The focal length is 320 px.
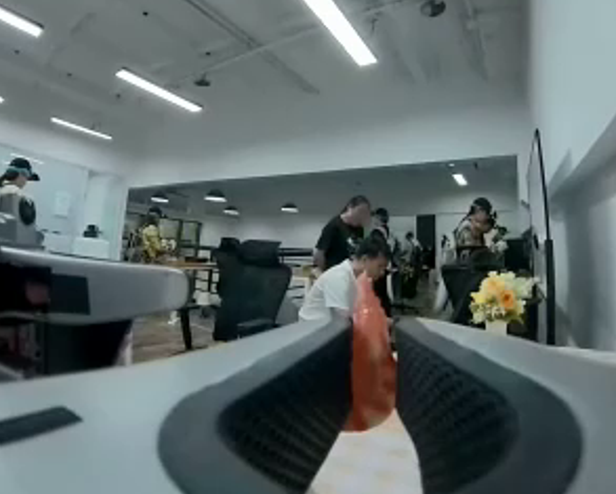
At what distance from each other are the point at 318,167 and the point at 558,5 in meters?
3.624

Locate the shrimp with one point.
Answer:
(366,364)

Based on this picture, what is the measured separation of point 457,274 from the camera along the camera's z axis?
2034 millimetres

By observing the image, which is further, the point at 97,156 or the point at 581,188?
the point at 97,156

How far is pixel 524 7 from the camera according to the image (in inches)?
62.10

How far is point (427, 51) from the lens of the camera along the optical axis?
279.0cm

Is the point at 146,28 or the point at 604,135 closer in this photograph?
the point at 604,135

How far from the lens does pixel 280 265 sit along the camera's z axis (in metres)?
2.087

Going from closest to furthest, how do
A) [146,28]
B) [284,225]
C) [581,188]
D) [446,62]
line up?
[581,188]
[446,62]
[146,28]
[284,225]

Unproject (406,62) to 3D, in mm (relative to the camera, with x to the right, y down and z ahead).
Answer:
(1063, -2036, 2980)

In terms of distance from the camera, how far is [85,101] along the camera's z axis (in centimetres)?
563.9

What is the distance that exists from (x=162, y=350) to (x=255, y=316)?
1861mm

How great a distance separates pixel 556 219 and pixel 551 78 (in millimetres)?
1672

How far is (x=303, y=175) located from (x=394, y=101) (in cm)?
168.8

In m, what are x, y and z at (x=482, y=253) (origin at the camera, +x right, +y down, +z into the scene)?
(0.988, 0.073, 1.667)

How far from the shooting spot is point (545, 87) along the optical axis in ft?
4.928

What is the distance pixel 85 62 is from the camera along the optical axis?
4.238 m

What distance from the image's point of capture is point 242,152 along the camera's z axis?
5159mm
